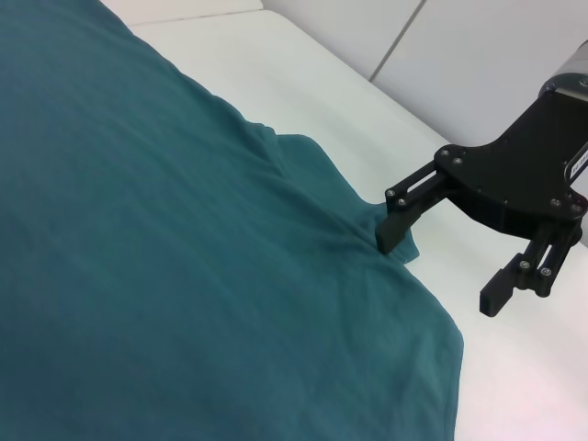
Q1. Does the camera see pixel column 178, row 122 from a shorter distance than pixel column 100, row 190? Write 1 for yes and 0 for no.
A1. 0

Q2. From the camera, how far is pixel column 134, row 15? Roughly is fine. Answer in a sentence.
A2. The depth is 57 cm.

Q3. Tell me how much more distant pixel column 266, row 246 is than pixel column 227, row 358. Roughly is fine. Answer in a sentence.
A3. Pixel column 266, row 246 is farther by 9 cm.

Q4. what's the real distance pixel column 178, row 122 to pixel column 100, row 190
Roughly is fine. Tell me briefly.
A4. Roughly 12 cm.

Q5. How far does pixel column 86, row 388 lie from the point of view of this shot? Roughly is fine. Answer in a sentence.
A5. It's 27 cm away.

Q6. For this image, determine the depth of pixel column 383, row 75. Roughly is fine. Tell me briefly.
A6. Looks like 77 cm.

